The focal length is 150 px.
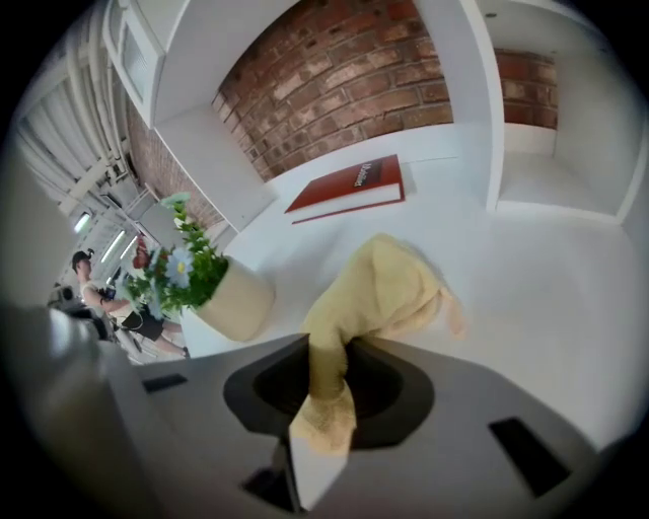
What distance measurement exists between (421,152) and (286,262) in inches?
16.24

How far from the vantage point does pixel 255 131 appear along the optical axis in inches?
19.55

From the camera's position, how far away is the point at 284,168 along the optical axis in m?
0.610

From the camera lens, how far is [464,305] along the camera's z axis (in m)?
0.107

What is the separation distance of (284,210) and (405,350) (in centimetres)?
49.2

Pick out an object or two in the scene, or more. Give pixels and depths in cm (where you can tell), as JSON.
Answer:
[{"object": "pot", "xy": [235, 301], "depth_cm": 16.3}, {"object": "cloth", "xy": [377, 289]}]

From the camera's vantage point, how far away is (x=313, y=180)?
427 millimetres

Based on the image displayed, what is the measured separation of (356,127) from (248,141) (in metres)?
0.492

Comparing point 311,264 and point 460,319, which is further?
point 311,264

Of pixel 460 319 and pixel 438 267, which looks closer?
pixel 460 319

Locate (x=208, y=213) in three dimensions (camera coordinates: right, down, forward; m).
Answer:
(-1.270, -0.477, 1.343)

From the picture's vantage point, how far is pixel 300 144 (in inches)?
19.30

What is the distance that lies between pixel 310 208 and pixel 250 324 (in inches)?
9.67

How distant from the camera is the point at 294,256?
0.270m

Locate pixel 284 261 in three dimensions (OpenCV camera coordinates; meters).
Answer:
(-0.082, 0.005, 0.276)

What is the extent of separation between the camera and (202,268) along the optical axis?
0.139m

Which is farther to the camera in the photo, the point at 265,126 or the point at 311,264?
the point at 265,126

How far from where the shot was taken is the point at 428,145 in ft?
0.932
